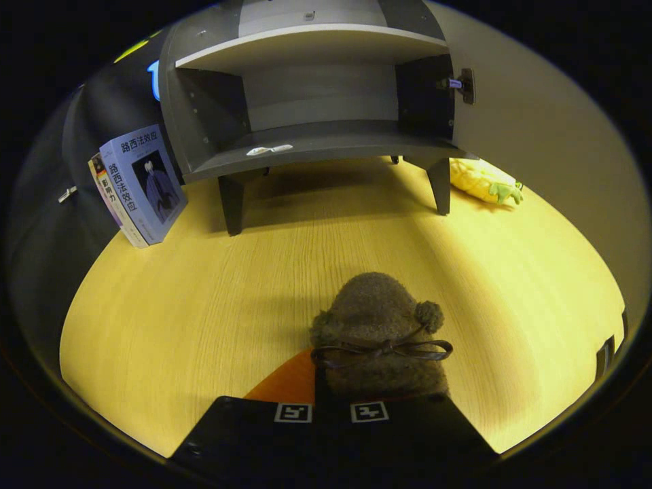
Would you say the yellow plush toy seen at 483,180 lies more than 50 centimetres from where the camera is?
no
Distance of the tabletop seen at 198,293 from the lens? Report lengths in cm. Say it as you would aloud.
twenty-four centimetres
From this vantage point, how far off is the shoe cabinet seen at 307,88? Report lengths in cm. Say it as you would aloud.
thirty-eight centimetres
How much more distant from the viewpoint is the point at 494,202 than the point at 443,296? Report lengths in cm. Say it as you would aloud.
twelve centimetres
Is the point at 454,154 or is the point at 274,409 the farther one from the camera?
the point at 454,154
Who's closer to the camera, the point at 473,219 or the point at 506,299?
the point at 506,299
